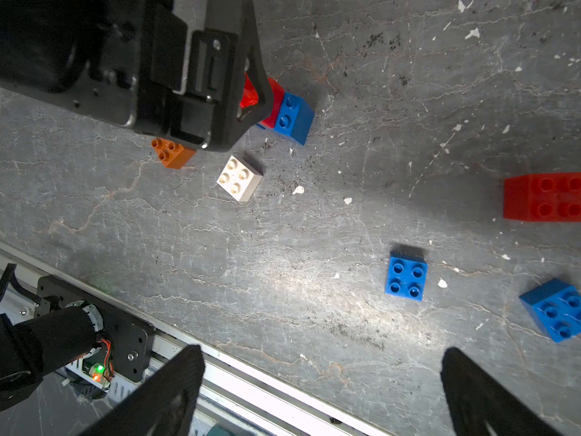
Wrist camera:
Q1. Getting the blue brick at <557, 307> to the white square lego brick at <240, 179> means moving it which way on screen, right or left?
A1. left

Q2. Looking from the blue brick at <557, 307> in the image, is the white square lego brick at <240, 179> up or down?
A2. up

Q3. Determine whether a 50 mm forward translation of the gripper leaves the fingertips short of the point level with the blue brick at <557, 307>. Write 1 for yes and 0 for no.
A3. 1

